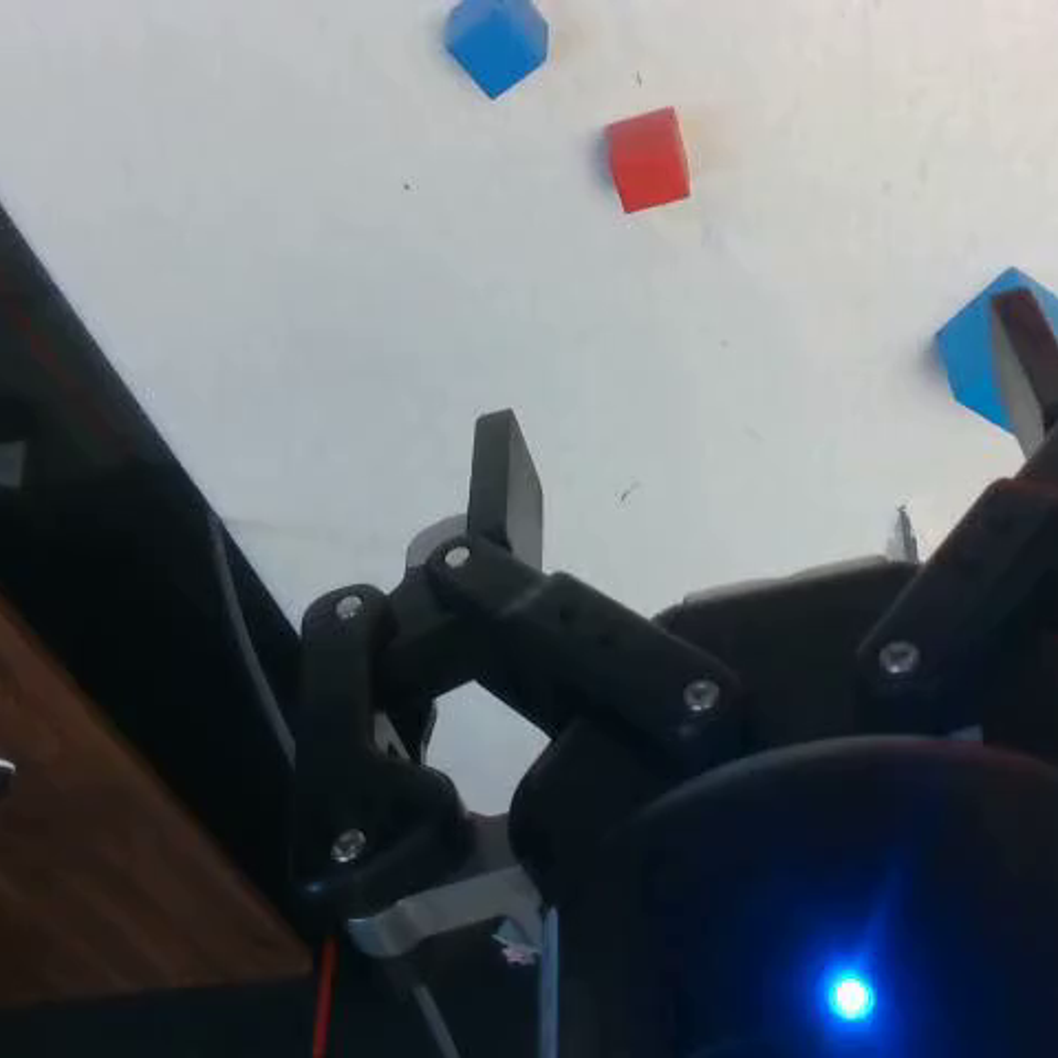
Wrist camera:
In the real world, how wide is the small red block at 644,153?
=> 31 mm.
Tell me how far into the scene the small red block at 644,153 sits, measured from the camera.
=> 561 mm.
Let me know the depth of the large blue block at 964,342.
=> 646 mm.
